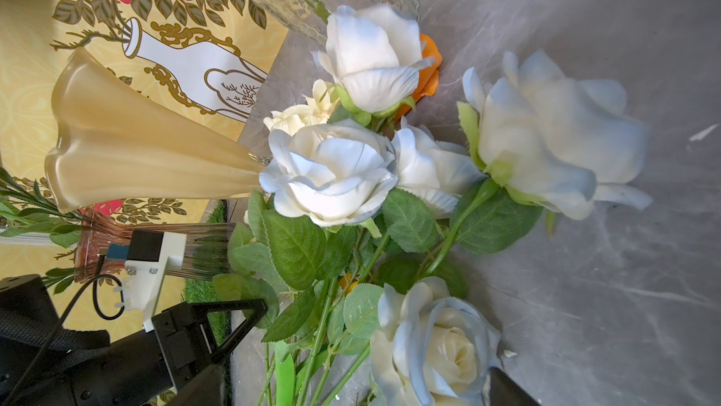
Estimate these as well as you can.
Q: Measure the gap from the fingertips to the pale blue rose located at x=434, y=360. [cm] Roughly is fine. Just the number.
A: 7
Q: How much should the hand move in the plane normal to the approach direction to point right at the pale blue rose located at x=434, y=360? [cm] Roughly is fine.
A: right: 4, then down: 4
